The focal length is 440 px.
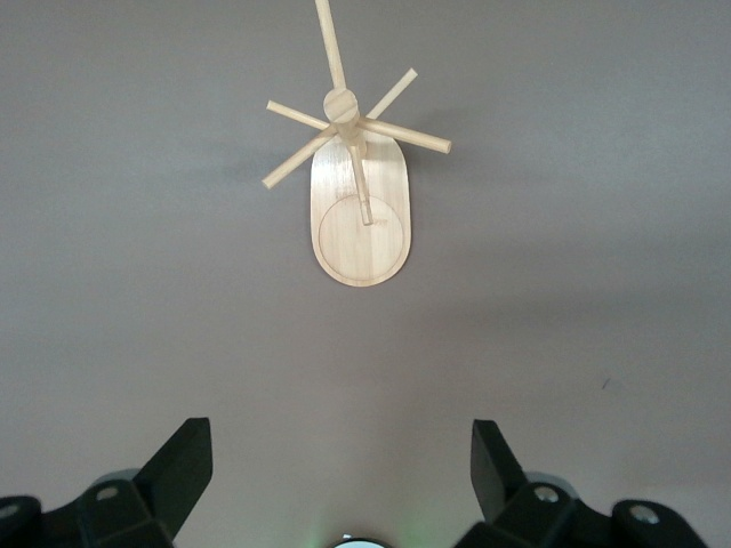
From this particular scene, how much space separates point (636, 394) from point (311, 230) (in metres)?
0.542

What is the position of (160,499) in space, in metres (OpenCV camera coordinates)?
(-0.055, 0.058, 0.116)

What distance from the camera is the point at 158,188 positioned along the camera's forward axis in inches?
24.32

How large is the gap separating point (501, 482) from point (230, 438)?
2.135ft

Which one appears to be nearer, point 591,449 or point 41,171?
point 41,171

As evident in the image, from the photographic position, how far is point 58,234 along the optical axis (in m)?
0.631

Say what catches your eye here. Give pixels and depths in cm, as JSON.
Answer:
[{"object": "rack", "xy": [359, 223], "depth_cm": 61.2}]

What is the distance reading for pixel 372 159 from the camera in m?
0.596

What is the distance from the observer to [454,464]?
686 millimetres

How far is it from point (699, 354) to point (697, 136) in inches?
12.30

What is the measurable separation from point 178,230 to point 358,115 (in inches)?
15.47

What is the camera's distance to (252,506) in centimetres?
70.4

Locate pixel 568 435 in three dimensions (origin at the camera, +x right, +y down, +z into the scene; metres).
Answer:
(0.305, 0.240, 0.674)

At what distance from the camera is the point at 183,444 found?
0.130 meters

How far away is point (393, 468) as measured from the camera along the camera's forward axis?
68.9 centimetres

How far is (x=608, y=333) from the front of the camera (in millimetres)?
645

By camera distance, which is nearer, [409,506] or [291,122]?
[291,122]
